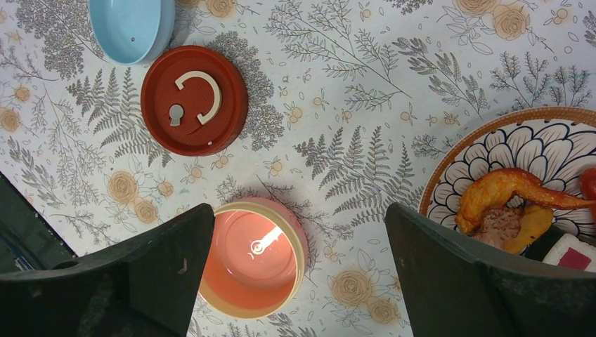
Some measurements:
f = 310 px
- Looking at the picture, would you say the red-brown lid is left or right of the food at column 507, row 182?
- left
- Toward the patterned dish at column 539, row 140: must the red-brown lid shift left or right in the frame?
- right
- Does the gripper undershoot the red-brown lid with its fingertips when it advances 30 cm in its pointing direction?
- no
